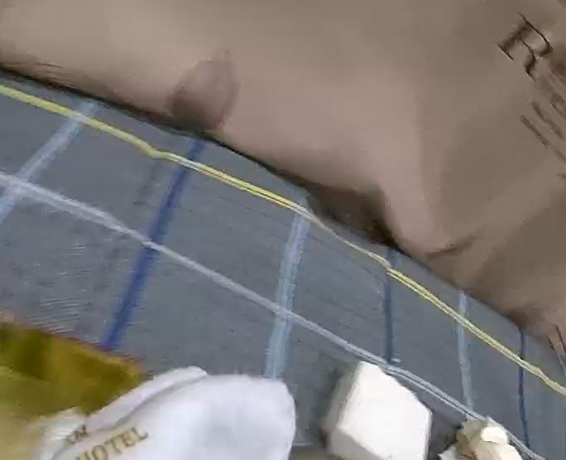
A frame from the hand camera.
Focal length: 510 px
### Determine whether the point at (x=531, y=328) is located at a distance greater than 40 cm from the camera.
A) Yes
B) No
A

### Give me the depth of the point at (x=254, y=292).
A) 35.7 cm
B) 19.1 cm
A

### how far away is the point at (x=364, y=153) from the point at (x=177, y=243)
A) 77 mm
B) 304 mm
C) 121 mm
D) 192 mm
D

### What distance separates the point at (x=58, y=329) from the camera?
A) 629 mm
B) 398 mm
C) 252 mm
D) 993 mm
C

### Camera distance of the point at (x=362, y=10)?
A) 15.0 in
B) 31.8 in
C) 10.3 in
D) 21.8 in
A

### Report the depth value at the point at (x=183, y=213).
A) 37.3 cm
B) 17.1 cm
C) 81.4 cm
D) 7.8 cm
A

